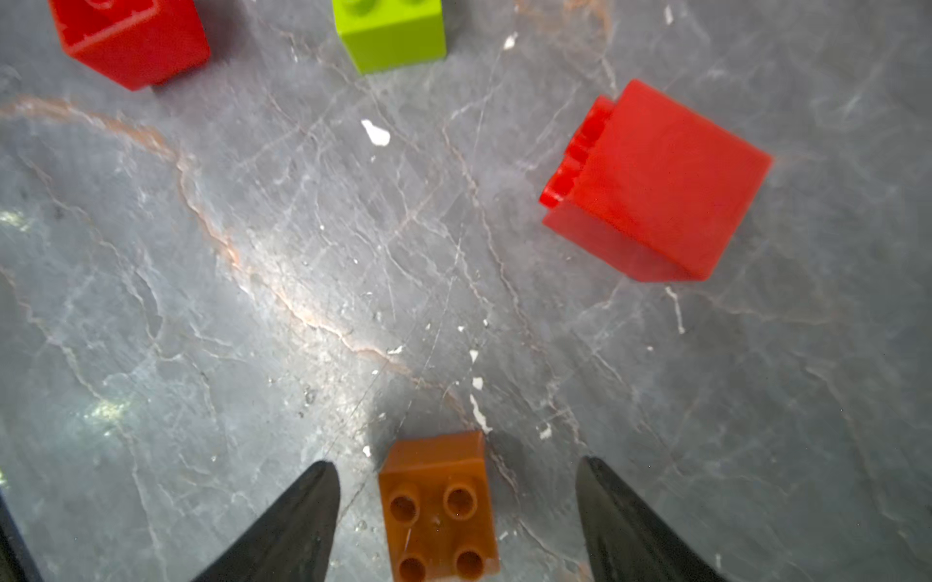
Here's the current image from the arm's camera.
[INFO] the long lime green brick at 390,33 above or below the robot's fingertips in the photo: above
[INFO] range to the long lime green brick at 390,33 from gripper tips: 12.5 centimeters
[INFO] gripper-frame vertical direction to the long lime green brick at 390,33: up
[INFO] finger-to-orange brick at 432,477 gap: 0.8 centimeters
